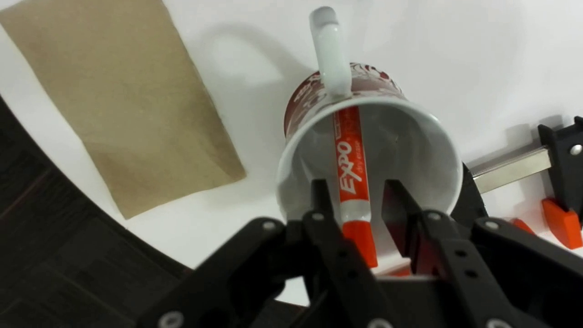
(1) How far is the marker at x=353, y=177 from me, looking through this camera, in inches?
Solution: 7.1 inches
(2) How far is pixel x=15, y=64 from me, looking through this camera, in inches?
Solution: 9.0 inches
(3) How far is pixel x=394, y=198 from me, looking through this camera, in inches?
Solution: 6.0 inches
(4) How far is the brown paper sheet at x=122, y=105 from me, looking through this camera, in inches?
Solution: 9.4 inches
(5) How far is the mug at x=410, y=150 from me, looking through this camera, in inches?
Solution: 8.4 inches
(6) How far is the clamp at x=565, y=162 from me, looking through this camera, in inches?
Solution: 9.3 inches
